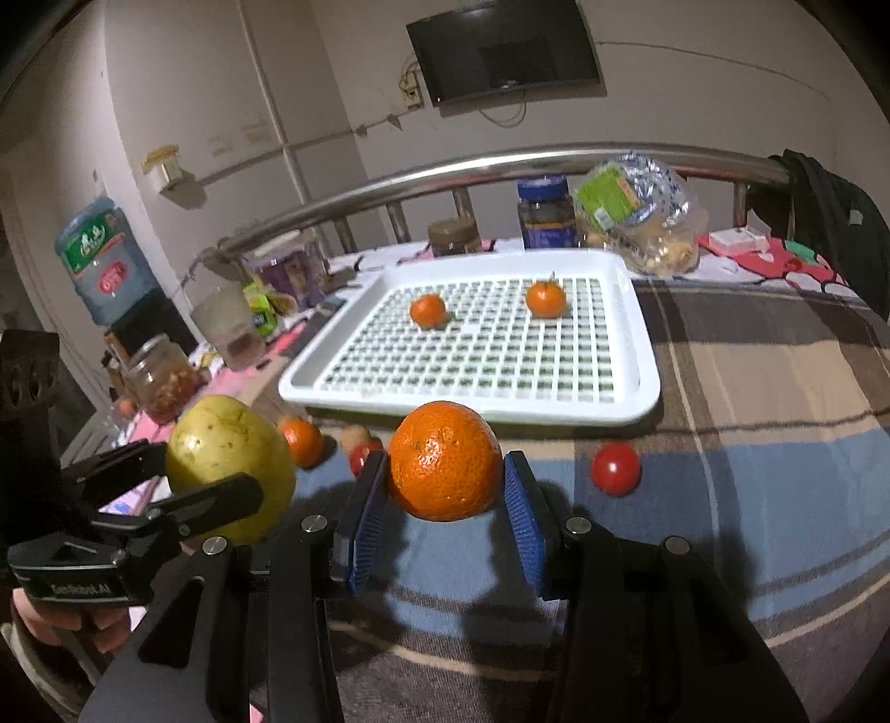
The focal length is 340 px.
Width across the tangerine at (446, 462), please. Roughly 4 cm
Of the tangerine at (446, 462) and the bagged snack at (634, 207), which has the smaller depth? The tangerine
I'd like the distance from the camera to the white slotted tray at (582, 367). Roughly 25 cm
